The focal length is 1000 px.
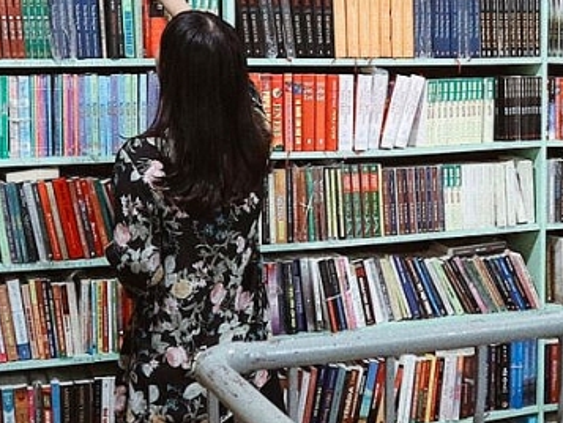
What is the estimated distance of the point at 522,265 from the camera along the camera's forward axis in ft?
10.8

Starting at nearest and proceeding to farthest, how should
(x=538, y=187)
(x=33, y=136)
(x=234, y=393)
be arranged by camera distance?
(x=234, y=393) → (x=33, y=136) → (x=538, y=187)

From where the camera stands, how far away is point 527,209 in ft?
10.9

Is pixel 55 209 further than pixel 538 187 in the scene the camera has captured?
No

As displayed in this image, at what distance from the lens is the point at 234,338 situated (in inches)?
83.2

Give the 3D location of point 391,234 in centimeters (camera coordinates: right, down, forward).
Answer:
(34, 7, 311)

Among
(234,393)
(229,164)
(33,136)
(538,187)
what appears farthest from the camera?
(538,187)

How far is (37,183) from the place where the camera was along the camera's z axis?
270 cm

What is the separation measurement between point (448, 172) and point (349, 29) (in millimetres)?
574

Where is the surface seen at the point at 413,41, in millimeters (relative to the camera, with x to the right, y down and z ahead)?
(413, -528, 3079)

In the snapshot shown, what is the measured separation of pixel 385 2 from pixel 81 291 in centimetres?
125

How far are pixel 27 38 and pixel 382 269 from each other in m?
1.26

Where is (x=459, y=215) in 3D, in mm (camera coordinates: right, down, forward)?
(576, 12, 3225)

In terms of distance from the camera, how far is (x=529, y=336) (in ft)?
5.12

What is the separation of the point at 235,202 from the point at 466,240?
1.53m

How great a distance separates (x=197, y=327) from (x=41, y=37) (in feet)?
3.45

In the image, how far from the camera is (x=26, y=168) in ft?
9.05

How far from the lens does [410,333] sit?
1.45 metres

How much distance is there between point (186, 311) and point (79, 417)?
873mm

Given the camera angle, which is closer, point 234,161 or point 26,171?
point 234,161

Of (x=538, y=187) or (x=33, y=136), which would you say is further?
(x=538, y=187)

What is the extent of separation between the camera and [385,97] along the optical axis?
305 centimetres

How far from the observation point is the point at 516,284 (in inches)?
129
